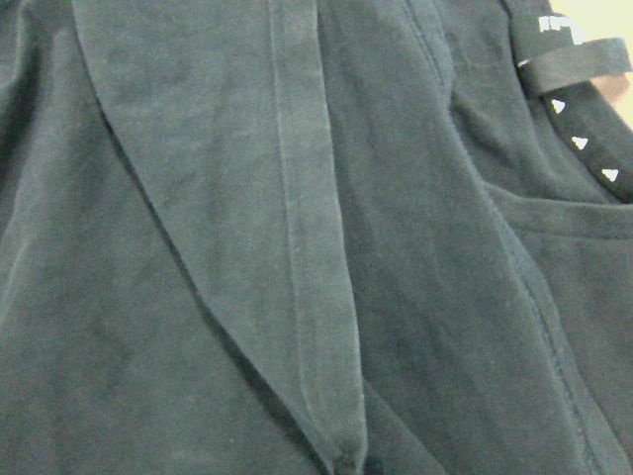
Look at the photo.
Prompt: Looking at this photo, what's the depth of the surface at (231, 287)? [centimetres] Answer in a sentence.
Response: Along the camera's viewing axis, the surface at (231, 287) is 18.4cm out.

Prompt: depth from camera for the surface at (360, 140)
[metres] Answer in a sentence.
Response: The surface at (360, 140) is at a depth of 0.200m.

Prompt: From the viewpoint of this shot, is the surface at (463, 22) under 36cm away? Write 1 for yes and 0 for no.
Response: 1

